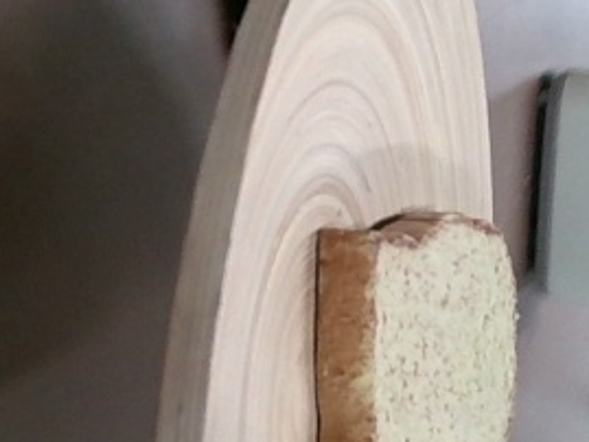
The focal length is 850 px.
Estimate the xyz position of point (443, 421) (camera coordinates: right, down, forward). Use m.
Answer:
(0.044, 0.060, 0.260)

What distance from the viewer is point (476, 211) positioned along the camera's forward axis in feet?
1.131

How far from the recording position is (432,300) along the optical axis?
24.8cm

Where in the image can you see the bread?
[423, 379]

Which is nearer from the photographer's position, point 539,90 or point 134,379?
point 134,379

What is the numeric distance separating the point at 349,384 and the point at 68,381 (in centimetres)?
10.8

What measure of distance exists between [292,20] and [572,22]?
967mm

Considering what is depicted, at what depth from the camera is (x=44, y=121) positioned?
0.256m

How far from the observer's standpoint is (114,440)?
0.998ft

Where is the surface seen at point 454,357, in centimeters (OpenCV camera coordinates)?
(4.8, 4.2, 26.6)

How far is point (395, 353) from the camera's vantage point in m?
0.228

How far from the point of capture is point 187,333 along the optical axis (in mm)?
121

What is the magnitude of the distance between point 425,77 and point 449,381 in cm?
9.5

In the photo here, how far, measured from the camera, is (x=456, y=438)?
0.270 meters

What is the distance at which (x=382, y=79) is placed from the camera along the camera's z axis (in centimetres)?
23.9

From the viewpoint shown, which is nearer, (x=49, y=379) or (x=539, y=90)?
(x=49, y=379)

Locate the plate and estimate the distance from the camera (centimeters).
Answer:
[357, 73], 22.3 centimeters

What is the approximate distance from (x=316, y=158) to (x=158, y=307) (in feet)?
0.444

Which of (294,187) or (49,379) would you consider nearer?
(294,187)
